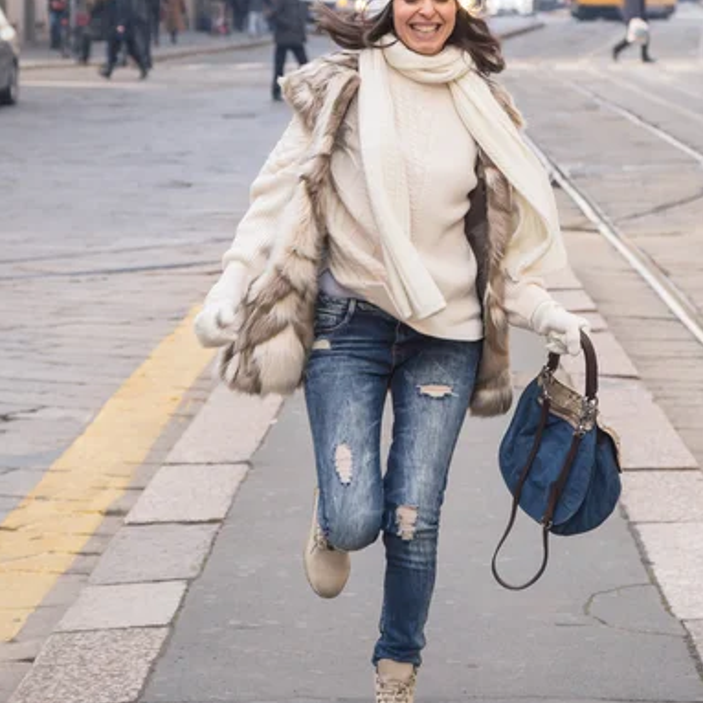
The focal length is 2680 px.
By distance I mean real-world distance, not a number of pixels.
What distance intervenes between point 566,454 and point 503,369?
221mm

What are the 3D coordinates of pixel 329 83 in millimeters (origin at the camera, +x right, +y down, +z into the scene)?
(-40, -484, 4837)

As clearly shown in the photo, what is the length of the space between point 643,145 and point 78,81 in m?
14.9

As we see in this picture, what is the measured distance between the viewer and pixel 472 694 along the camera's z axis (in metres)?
5.15

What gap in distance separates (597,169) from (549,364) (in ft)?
52.2

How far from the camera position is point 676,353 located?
10221 millimetres

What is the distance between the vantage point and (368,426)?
4.74 meters

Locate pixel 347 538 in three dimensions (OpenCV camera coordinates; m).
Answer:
(-0.01, 0.33, 4.74)

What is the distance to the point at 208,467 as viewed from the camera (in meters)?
7.41

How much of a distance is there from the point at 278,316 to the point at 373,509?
379 millimetres

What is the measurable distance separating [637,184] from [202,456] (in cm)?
1194

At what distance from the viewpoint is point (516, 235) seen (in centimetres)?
483

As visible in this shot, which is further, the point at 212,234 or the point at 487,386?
the point at 212,234

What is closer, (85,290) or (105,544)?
(105,544)

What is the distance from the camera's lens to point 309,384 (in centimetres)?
482

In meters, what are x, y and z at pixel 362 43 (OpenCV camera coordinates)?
(0.02, -0.55, 4.79)

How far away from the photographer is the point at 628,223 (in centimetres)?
1610

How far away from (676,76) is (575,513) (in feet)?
118

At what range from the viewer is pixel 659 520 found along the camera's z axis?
263 inches

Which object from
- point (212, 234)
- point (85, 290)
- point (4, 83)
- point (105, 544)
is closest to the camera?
point (105, 544)

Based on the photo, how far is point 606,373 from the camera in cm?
919

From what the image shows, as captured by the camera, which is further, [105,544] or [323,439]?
[105,544]

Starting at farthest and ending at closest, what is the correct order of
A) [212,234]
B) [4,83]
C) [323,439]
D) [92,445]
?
[4,83] > [212,234] > [92,445] > [323,439]
